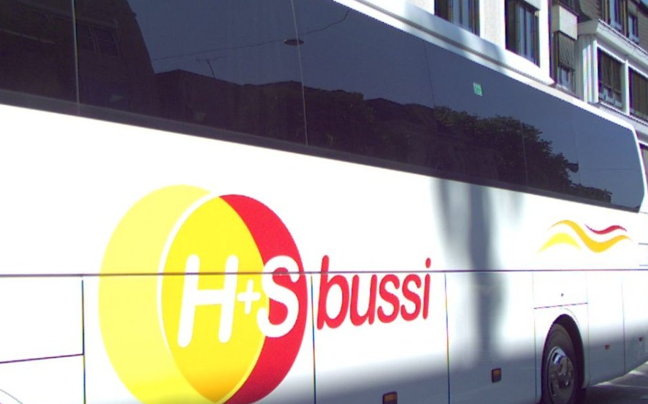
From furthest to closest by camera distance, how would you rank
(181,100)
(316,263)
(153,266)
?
(316,263)
(181,100)
(153,266)

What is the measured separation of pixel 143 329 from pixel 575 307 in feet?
17.5

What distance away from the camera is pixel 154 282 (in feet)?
10.9

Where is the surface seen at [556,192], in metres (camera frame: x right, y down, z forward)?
(2.22, -0.07, 7.16)

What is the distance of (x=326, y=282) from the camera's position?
14.3 ft

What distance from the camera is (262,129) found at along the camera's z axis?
3.98m

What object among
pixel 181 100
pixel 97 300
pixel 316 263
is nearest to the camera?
pixel 97 300

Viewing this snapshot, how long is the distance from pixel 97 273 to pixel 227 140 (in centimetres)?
109

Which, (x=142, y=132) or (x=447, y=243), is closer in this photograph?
(x=142, y=132)

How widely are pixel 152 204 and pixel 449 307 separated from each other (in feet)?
9.22

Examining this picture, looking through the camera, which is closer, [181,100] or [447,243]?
[181,100]

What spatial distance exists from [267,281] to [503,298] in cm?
292

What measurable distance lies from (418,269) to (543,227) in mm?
2243

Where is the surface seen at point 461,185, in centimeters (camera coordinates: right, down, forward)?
(107, -12, 576)

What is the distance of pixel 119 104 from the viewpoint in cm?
320

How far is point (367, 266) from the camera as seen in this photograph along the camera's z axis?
4689 mm

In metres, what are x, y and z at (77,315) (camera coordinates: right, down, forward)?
(-1.08, 0.48, 2.98)

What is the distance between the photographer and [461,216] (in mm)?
5718

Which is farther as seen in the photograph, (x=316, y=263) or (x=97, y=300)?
(x=316, y=263)

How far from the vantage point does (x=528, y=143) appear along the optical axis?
653 centimetres

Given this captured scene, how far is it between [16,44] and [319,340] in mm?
2321

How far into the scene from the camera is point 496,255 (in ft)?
20.1

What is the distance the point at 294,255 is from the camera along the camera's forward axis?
4.16 m
